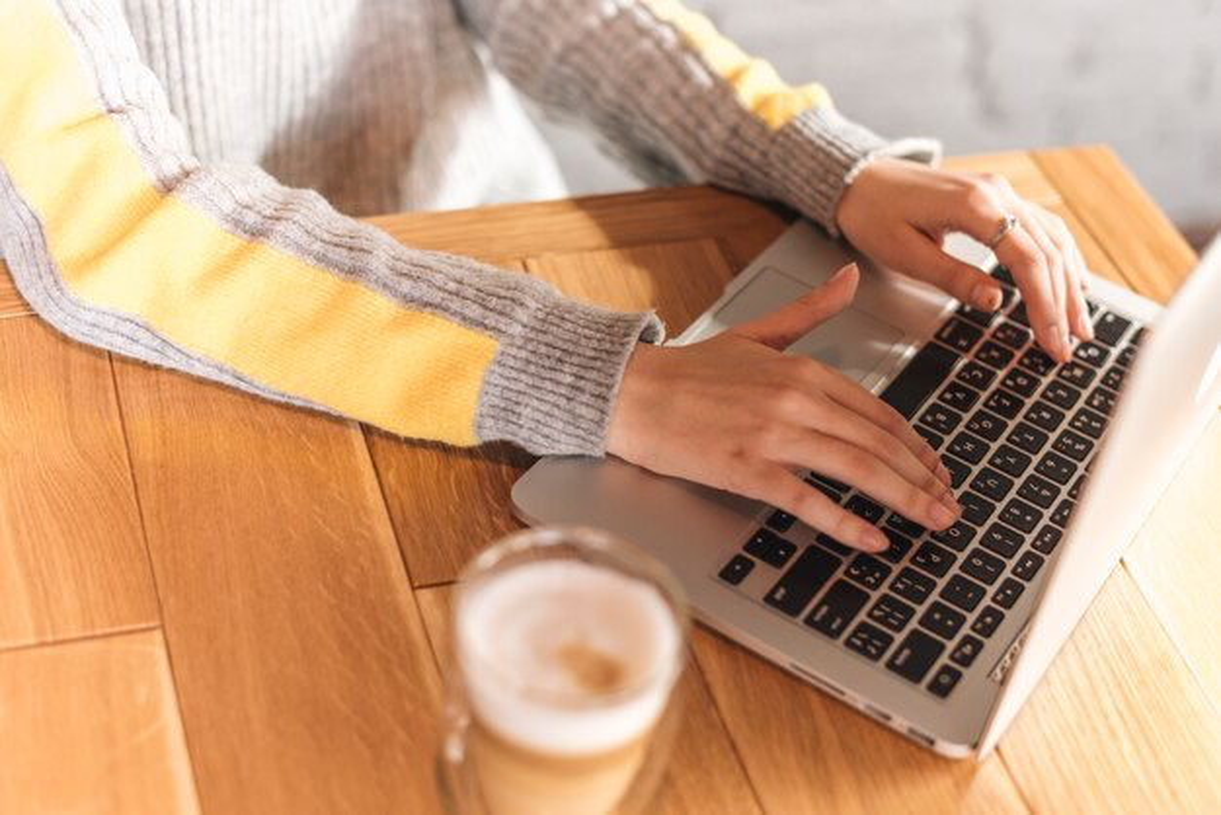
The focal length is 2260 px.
What's the length of the vector from the point at (890, 205) to the laptop key at (802, 582)? Answer: About 32.1 cm.
Estimate depth: the laptop keyboard at (995, 486). Answer: 119.1 cm, roughly.
How much more distant from the viewpoint is the point at (890, 205) than the point at (221, 447)? Answer: About 17.8 cm further away.
Can you tell how far the laptop key at (802, 582) is from the camera? Answer: About 111.2 cm.
If I'm looking through this camera, how far away is the point at (1179, 582)? Answer: Roughly 117.1 cm.
Camera-to-point at (437, 275) range? Answer: Close to 121.0 cm.
what's the real distance the laptop keyboard at (995, 486) to the point at (1179, 582) Answer: Around 10.6 cm, point to point.
